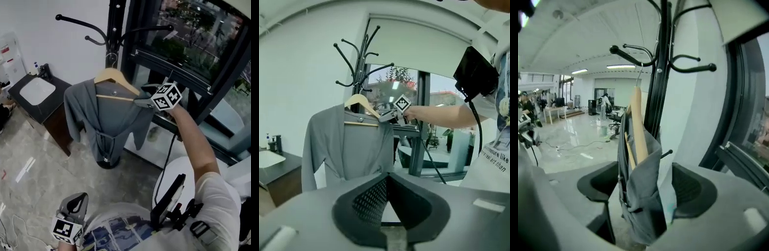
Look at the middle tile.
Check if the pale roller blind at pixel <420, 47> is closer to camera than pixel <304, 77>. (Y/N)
N
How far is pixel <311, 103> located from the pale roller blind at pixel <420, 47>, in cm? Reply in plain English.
distance from pixel <311, 103> to the pale roller blind at pixel <420, 47> is roughly 130.1 centimetres
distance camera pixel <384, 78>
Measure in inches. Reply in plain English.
The range from the camera to pixel <384, 78> is 40.5 inches.
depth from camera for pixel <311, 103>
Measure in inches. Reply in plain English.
Relative to the camera, pixel <311, 103> sits at a depth of 29.9 inches.
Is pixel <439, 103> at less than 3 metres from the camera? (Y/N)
Y
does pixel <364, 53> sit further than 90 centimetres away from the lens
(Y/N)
N
